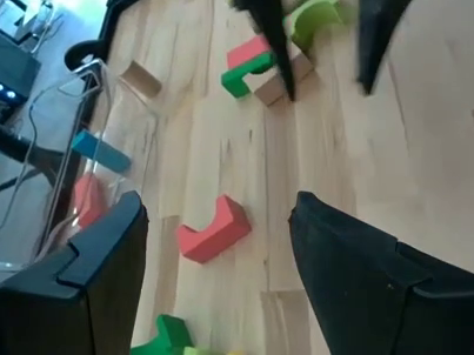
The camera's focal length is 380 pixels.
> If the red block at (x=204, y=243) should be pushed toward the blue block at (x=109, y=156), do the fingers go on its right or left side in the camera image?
right
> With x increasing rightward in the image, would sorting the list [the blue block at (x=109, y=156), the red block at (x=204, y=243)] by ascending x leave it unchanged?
yes
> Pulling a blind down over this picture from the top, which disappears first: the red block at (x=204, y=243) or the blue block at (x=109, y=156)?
the blue block
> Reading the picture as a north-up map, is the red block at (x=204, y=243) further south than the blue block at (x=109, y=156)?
yes
